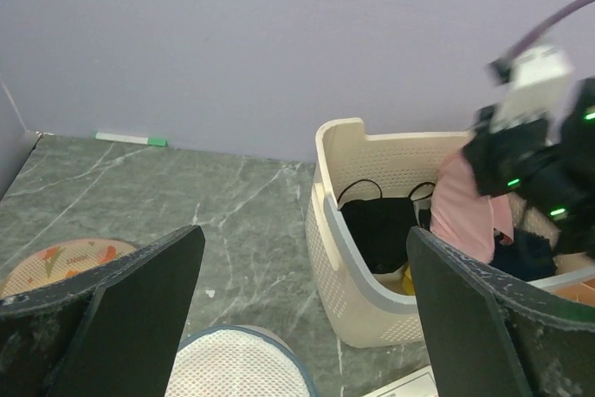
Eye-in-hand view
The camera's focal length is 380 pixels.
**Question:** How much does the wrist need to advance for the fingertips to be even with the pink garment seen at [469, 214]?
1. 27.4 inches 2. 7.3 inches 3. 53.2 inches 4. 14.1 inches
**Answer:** 2.

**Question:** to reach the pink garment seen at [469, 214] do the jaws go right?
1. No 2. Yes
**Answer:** 2.

